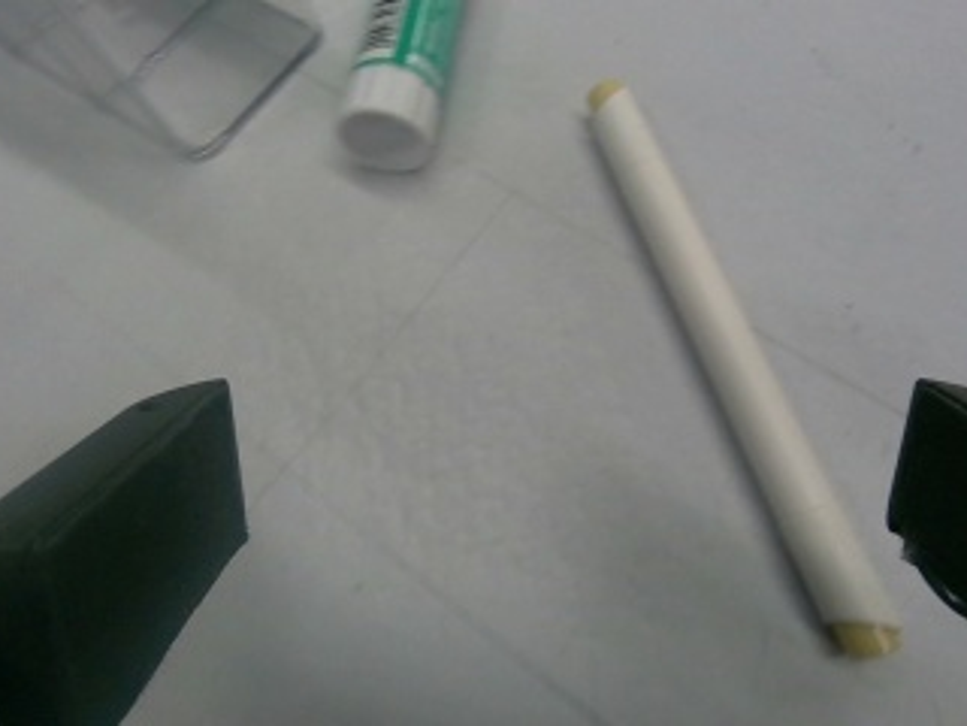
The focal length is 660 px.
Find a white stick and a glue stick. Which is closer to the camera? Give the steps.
White stick: pixel (817, 536), depth ≈ 13.3 cm
Glue stick: pixel (391, 113), depth ≈ 16.0 cm
Compare the depths: 13.3 < 16.0
Closer: white stick
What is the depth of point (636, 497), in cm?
14.8
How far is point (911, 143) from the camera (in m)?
0.176
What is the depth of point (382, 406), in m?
0.160
